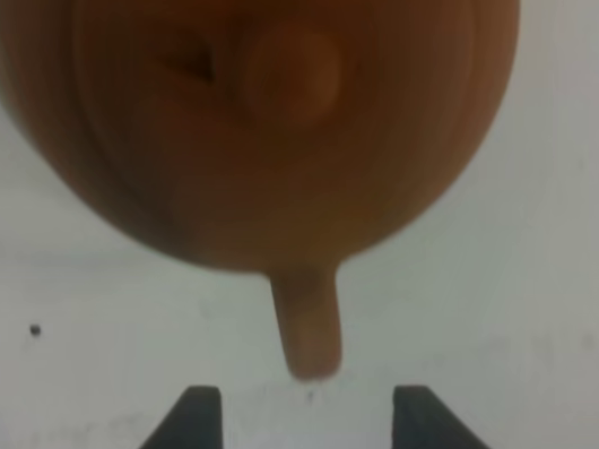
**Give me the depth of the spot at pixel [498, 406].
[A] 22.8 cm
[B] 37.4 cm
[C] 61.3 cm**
A

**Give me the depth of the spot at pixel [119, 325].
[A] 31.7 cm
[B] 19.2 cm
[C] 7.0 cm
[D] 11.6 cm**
B

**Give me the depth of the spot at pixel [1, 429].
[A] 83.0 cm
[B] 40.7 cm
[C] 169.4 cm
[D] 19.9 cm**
D

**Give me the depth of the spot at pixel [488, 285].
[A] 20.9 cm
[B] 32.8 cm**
A

